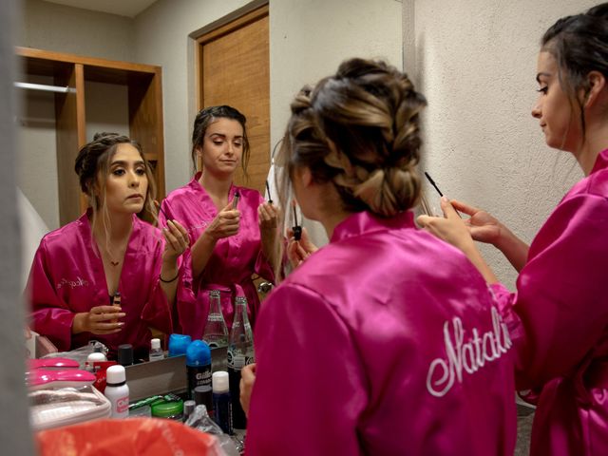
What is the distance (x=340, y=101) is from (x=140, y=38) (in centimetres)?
84

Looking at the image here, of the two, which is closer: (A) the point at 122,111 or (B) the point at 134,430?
(B) the point at 134,430

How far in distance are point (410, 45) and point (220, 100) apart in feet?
2.00

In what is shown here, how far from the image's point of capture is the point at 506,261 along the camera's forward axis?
1.38 m

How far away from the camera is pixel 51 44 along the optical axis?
45.3 inches

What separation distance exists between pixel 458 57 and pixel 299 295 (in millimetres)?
1150

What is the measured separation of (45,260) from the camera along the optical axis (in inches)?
45.3

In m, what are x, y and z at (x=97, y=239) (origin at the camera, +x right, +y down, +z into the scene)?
(-0.51, 0.03, 1.24)

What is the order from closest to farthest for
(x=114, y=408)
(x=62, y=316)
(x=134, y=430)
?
(x=134, y=430)
(x=114, y=408)
(x=62, y=316)

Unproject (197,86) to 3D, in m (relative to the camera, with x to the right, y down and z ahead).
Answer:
(-0.29, -0.39, 1.38)

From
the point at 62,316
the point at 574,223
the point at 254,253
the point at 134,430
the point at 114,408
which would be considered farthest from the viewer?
the point at 254,253

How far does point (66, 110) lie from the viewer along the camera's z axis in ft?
3.82

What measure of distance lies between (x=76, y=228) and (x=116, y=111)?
304 mm

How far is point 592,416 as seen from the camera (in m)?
0.81

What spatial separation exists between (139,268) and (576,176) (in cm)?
112

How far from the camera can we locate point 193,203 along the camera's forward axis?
4.49 ft

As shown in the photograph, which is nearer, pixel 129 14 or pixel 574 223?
pixel 574 223

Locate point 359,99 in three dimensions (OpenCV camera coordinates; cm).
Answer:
(7, -16, 63)

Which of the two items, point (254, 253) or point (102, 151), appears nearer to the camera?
point (102, 151)

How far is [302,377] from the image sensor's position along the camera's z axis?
0.52 metres

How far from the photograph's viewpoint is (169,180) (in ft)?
4.35

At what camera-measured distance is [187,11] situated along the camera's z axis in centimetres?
139

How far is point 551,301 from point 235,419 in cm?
70
